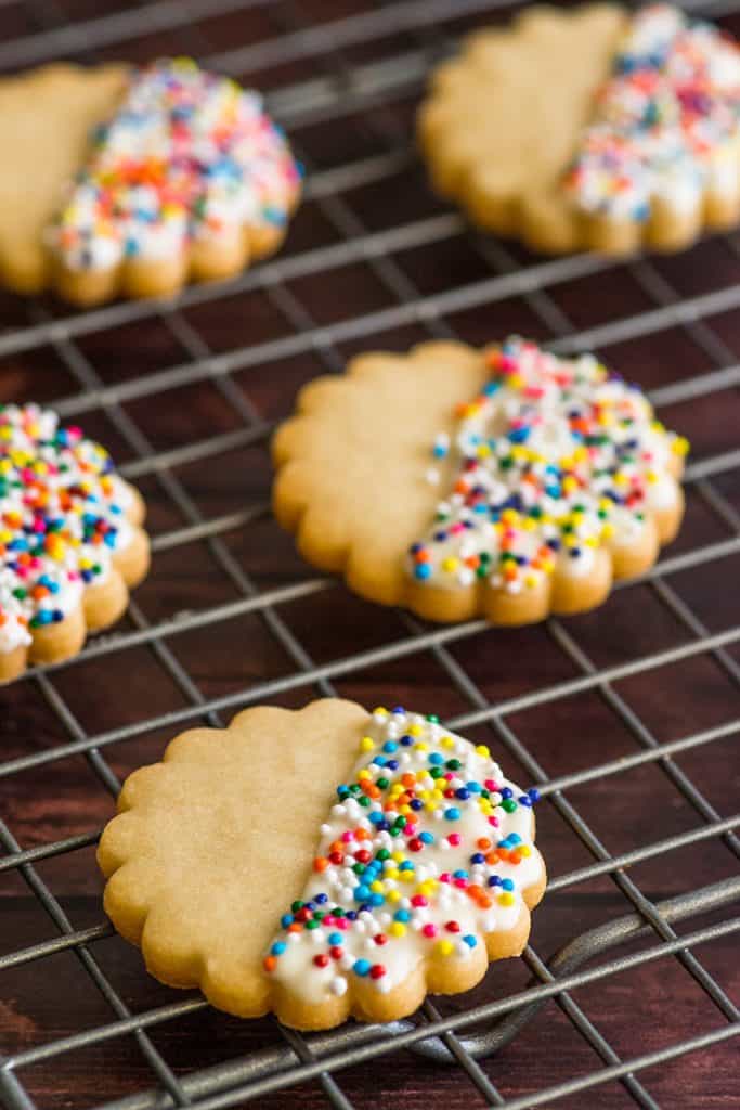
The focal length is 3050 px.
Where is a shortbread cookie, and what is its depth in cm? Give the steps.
Position in the image: (321, 863)
Opposite edges: (101, 866), (541, 863)
Size in the image = sqrt((541 - 101)**2 + (866 - 863)**2) = 440 px
Real size ~ 5.9 cm
Depth = focal length * real size / size in the image = 3050 * 5.9 / 440 = 40.9 cm
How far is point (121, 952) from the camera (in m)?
0.419
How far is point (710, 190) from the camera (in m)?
0.522
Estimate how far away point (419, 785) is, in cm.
41.8
